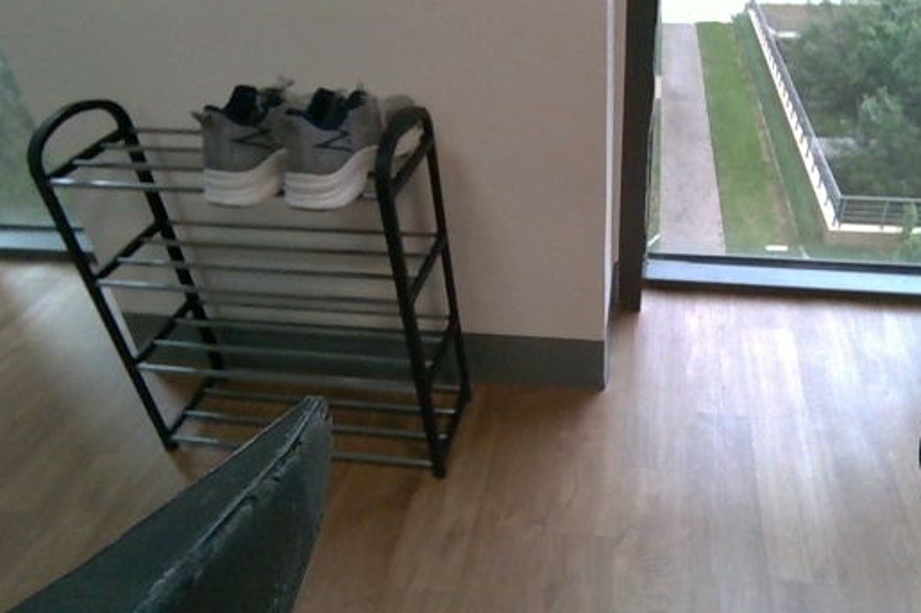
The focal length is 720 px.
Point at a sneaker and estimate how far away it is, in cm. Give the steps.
Location: (244, 134)
Edge pixels: (239, 86), (254, 203)
Size in the image = √((254 − 239)² + (203 − 86)²) = 118 px
Real size ≈ 13.8 cm
Distance from the camera = focal length × real size / size in the image = 720 × 13.8 / 118 = 84.2 cm
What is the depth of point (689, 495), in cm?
105.8
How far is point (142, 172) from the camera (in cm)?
98.5
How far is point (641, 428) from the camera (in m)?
1.167
